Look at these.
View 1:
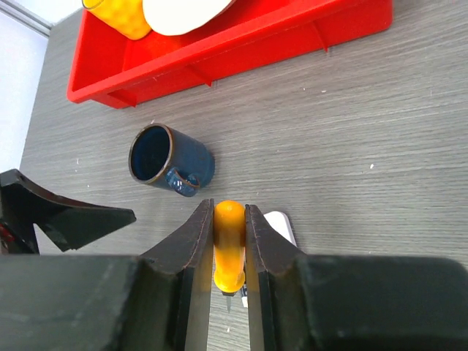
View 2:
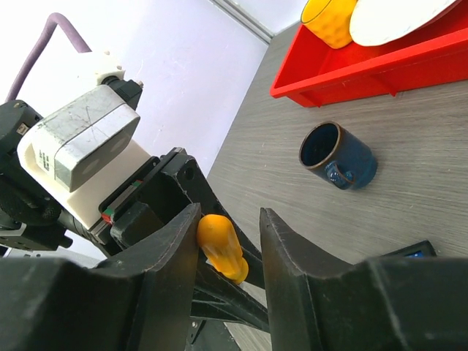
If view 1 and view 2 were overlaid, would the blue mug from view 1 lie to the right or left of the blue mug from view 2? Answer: Left.
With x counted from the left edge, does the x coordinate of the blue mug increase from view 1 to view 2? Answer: Yes.
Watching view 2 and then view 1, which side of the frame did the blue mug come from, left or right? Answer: Right.
